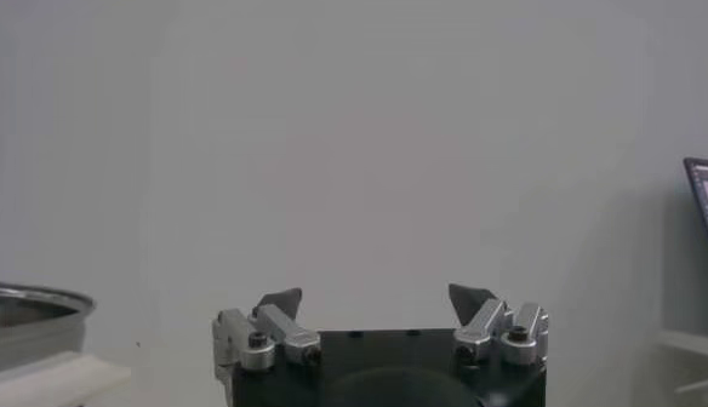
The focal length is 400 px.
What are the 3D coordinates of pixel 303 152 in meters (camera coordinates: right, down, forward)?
(-0.070, -0.072, 0.566)

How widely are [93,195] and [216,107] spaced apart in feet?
0.67

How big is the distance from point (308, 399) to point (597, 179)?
594mm

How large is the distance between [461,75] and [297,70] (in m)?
0.24

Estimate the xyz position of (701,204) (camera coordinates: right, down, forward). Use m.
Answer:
(0.481, 0.001, 0.533)

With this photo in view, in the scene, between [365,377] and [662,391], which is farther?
[662,391]

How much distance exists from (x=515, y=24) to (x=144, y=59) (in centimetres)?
54.7

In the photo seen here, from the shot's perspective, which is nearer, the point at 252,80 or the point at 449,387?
the point at 449,387

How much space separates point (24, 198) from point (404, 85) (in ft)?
1.79

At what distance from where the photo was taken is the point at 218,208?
1.815ft

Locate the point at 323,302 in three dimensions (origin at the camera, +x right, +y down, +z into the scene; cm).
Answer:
(-4.1, 13.3, 53.8)

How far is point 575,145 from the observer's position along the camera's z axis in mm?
582

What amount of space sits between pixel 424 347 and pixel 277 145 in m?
0.45

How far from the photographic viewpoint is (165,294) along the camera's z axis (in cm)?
53.6

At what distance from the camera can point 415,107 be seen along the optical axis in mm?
579

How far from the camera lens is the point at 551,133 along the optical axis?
22.92 inches

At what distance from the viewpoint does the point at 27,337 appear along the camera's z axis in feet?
0.69

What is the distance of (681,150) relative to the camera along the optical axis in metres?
0.59

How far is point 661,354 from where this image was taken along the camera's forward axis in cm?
53.8

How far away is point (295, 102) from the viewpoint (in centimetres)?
57.3
